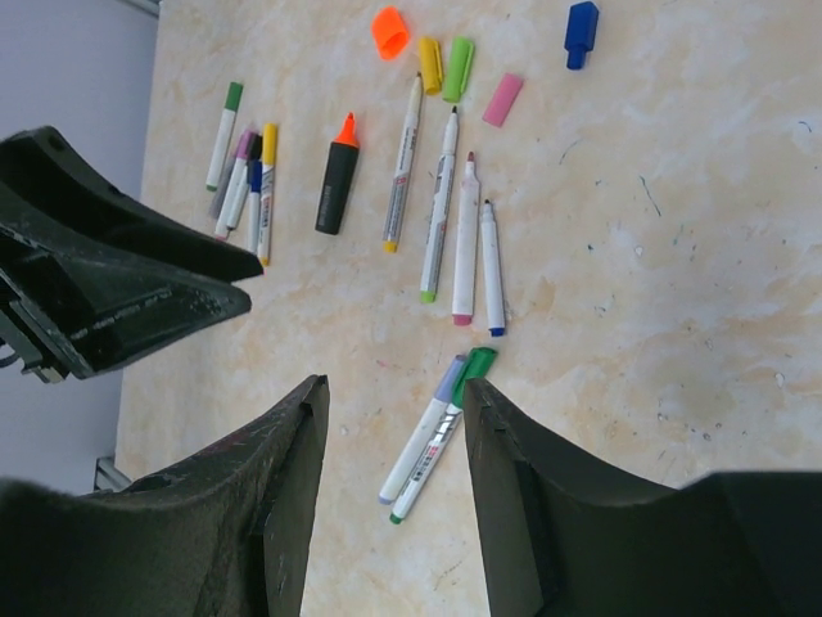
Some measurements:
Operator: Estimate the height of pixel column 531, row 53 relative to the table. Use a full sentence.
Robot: Pixel column 531, row 53 is 0.000 m above the table.
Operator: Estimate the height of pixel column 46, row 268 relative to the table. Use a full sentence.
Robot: Pixel column 46, row 268 is 0.214 m above the table.
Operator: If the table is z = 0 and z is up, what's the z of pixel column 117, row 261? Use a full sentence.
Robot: Measured up from the table, pixel column 117, row 261 is at 0.192 m.
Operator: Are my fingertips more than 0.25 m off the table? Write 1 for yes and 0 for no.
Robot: 0
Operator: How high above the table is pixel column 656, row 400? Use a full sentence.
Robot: Measured up from the table, pixel column 656, row 400 is at 0.000 m.
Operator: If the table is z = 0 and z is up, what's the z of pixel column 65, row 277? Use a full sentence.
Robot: Measured up from the table, pixel column 65, row 277 is at 0.206 m.
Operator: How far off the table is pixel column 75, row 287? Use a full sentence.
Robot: Pixel column 75, row 287 is 0.202 m above the table.
